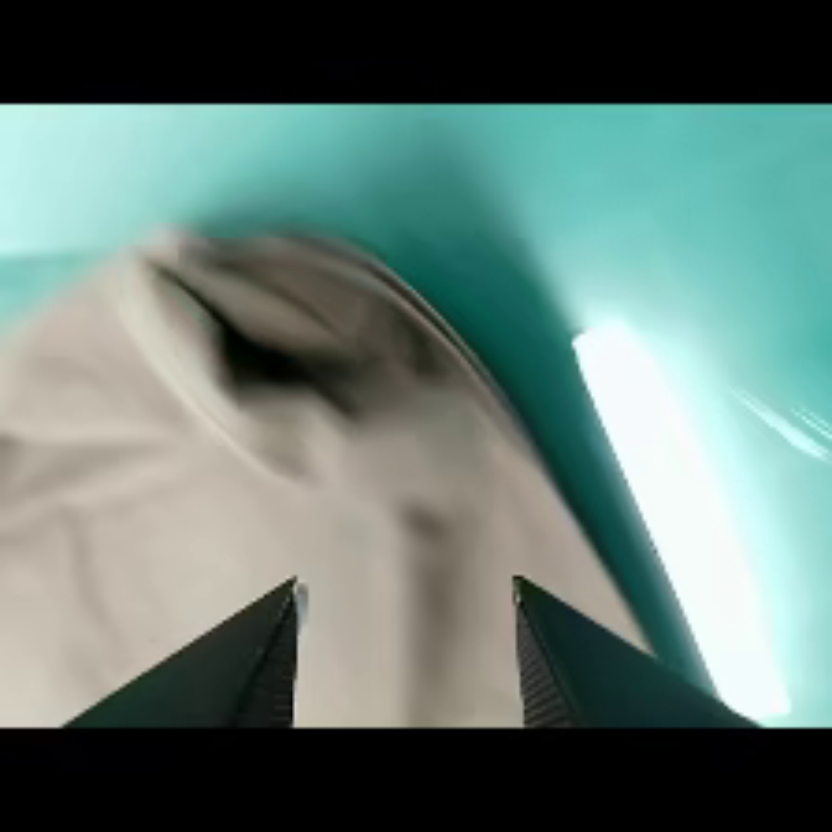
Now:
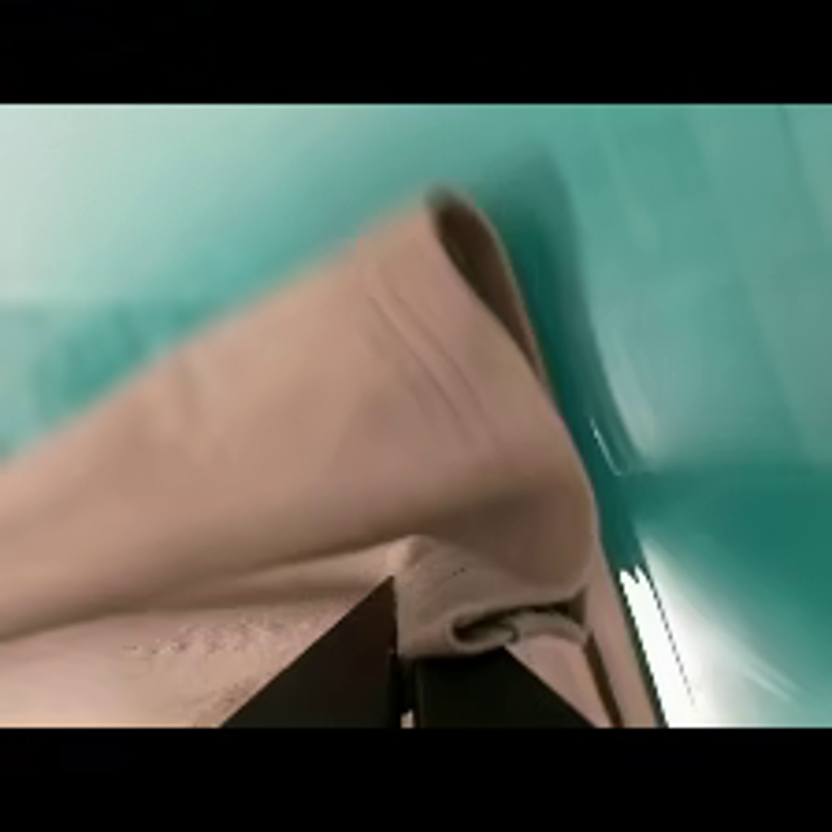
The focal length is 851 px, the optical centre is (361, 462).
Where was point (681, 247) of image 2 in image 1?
out of view
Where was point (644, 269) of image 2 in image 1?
out of view
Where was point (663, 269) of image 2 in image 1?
out of view
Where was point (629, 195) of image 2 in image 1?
out of view
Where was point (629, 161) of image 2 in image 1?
out of view
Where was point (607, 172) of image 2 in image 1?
out of view
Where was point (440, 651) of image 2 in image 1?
on the gripper
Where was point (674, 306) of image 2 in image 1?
out of view
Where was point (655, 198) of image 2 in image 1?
out of view
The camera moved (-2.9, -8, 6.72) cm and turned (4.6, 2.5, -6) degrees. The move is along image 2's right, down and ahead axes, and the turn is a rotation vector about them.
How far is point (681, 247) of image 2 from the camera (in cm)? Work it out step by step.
Same point in image 1: out of view, so can't triangulate
Depth by eye ≈ 19.1 cm
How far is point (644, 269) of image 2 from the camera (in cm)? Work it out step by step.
Same point in image 1: out of view, so can't triangulate
Depth by eye ≈ 19.6 cm
